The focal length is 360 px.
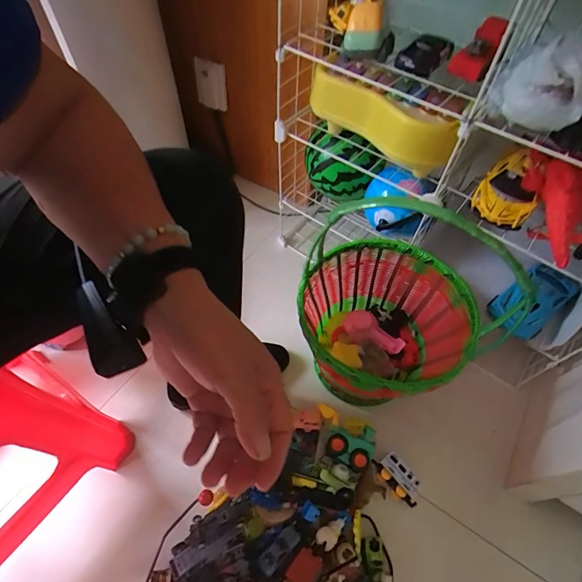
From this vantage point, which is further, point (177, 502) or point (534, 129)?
point (177, 502)

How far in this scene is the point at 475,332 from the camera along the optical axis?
55.0 cm

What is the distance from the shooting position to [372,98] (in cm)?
55.1

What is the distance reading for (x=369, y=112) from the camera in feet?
1.86

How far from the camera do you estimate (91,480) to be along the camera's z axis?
0.60m

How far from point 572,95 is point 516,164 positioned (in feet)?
0.56

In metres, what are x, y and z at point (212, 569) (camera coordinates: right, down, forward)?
(-0.110, 0.392, 0.503)

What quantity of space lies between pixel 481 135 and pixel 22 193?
2.177ft

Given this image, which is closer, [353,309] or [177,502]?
[177,502]

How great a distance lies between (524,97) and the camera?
0.39m

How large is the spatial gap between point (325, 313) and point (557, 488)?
1.471 ft

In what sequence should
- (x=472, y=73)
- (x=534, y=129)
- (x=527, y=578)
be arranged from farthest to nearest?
(x=527, y=578), (x=472, y=73), (x=534, y=129)

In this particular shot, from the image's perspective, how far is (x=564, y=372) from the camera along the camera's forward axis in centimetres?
61.0

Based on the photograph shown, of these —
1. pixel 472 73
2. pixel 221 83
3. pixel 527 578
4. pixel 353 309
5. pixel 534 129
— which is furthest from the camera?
pixel 221 83

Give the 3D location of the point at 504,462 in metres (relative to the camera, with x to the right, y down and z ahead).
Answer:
(0.371, 0.298, 0.620)

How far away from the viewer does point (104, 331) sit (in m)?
0.26

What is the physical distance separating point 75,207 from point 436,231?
2.199 feet

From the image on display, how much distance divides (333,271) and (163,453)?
455 millimetres

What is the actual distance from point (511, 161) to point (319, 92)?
0.33 m

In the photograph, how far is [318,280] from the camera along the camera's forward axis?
25.87 inches

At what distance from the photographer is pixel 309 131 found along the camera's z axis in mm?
720

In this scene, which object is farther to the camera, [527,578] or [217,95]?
[217,95]

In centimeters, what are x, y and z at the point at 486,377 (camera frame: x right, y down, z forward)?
(40.0, 17.7, 73.1)
